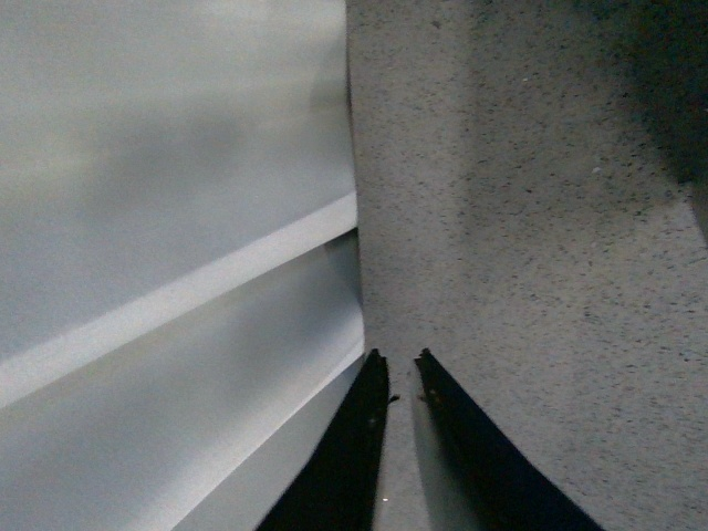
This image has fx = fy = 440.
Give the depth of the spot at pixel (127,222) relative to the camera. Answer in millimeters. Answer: about 249 mm
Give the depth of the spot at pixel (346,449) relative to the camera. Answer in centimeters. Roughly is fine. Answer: about 7 cm
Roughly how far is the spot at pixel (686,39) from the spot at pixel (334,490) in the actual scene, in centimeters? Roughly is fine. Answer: about 28 cm
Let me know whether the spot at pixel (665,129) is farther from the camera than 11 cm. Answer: yes
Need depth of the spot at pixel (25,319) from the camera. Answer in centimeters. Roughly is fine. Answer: about 21 cm
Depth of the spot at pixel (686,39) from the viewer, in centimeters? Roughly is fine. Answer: about 22 cm
